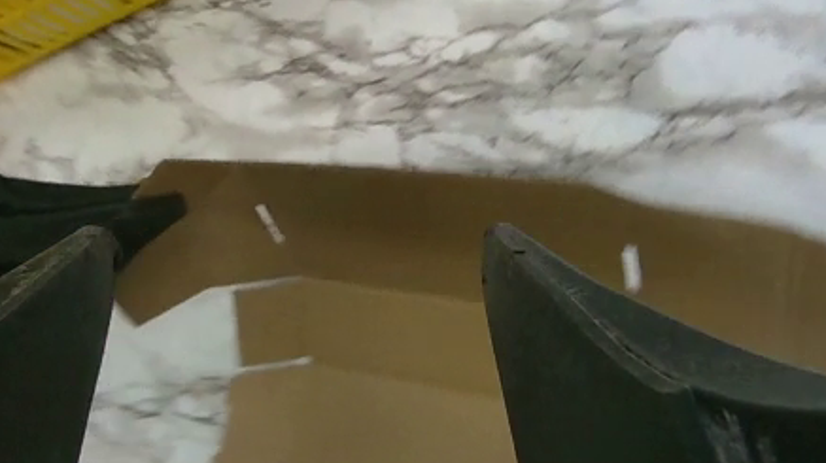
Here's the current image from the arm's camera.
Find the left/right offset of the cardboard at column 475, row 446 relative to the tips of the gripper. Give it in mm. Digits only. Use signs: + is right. +80
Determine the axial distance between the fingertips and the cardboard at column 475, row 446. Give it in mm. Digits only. 40
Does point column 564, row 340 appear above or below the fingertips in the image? below
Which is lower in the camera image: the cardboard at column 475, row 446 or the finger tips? the cardboard at column 475, row 446
